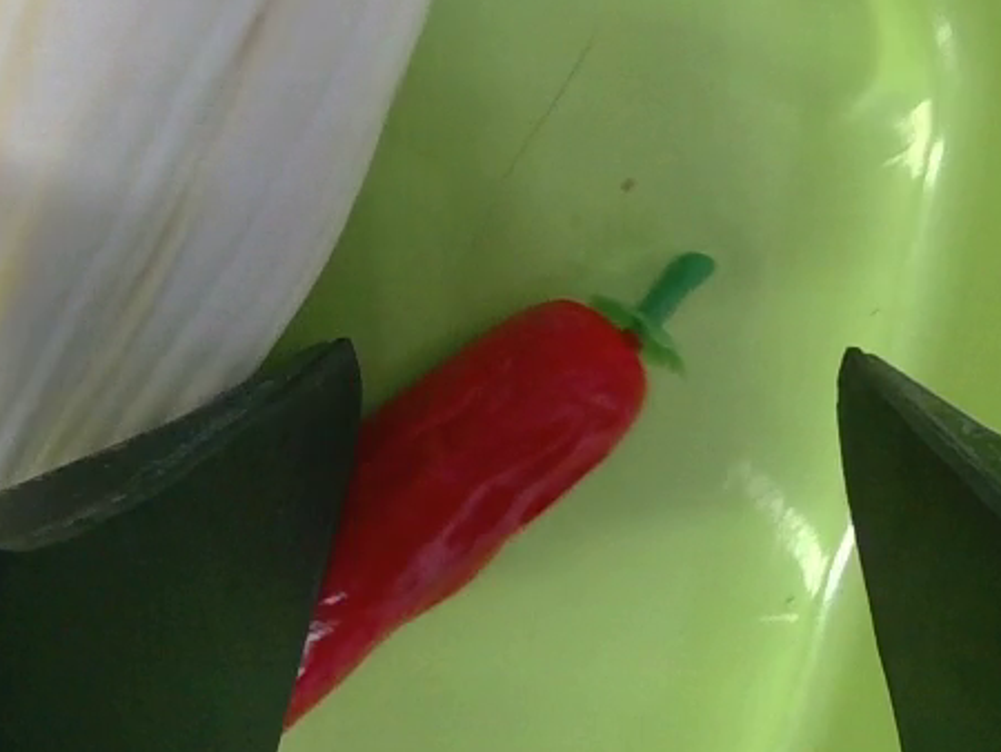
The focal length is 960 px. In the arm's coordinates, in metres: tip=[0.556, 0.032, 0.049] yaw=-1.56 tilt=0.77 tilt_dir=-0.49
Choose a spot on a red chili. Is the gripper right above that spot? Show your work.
Red chili: pixel (477, 448)
Spot straight below the gripper: (586, 359)
Offset right in the picture: about -0.019 m
Offset up in the picture: about -0.010 m
Picture right, in the arm's axes = (cos(yaw), sin(yaw)) = (cos(-1.56), sin(-1.56)) = (0.011, -1.000)
Picture up, in the arm's axes = (-sin(yaw), cos(yaw)) = (1.000, 0.011)
Move = offset right * picture right + offset up * picture up = -0.019 * (0.011, -1.000) + (-0.010) * (1.000, 0.011) = (-0.010, 0.019) m
Goal = tip + move = (0.556, 0.032) + (-0.010, 0.019) = (0.546, 0.051) m
Distance to move = sqrt((-0.010)^2 + 0.019^2) = 0.021 m
Lined up (within 0.02 m)? 0.021 >= 0.02, so no
